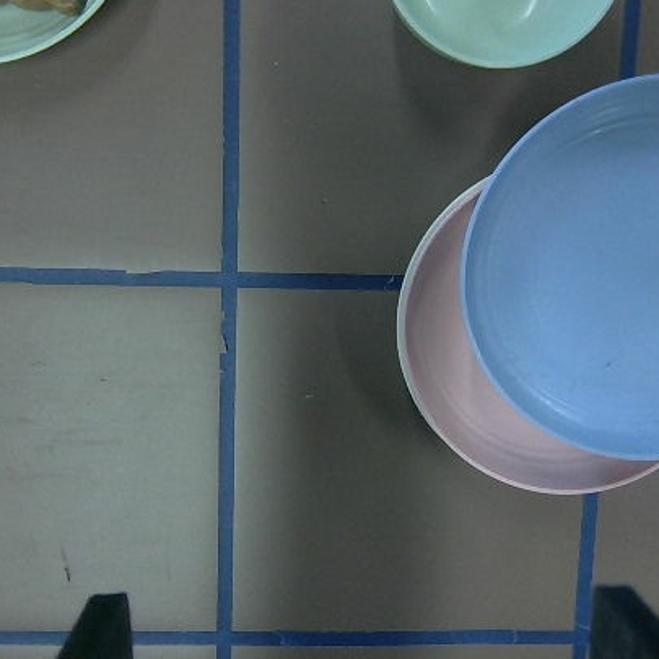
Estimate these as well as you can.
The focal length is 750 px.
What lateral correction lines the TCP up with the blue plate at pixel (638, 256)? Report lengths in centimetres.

Right: 17.2 cm.

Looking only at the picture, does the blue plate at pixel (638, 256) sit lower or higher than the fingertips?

Higher.

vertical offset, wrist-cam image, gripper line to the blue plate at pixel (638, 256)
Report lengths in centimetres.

Up: 7.2 cm.

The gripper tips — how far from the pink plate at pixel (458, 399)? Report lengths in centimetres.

32.6 cm.

